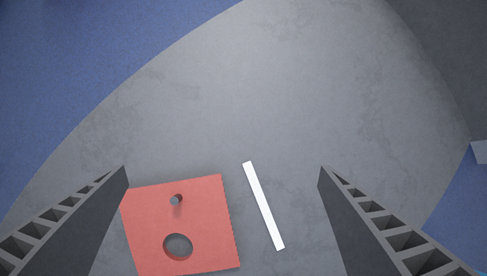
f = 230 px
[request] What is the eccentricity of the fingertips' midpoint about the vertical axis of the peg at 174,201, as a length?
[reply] ~0.074 m
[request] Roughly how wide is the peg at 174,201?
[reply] ~0.012 m
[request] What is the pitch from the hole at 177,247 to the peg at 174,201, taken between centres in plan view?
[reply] ~0.072 m
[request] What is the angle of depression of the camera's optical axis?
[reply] ~83°
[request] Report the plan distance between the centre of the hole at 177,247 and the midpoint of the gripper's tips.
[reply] ~0.131 m
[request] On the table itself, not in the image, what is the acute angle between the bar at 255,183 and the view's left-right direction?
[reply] ~68°
